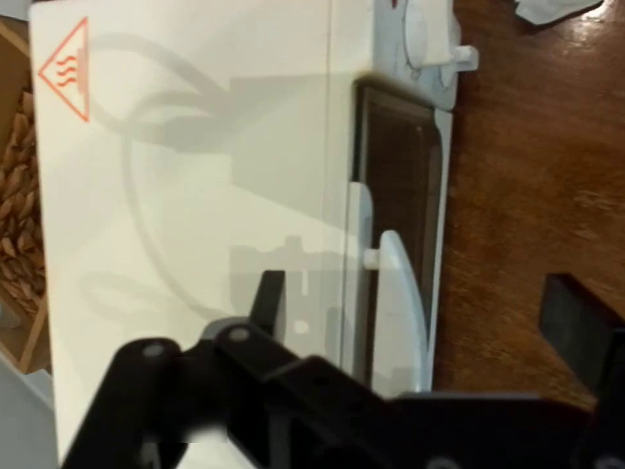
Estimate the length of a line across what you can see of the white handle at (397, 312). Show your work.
True span ≈ 2.1 cm
Edges: (375, 314), (422, 311)
Span in the image = √((422 - 375)² + (314 - 311)²) = 47 px
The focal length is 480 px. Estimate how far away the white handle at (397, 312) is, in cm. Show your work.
Distance from the camera = focal length × true span / span in the image = 480 × 2.1 / 47 = 21.4 cm
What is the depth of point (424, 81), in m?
0.27
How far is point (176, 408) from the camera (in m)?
0.11
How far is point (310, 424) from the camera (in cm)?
8.5
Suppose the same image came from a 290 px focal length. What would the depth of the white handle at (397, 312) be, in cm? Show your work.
Distance from the camera = focal length × true span / span in the image = 290 × 2.1 / 47 = 13.0 cm
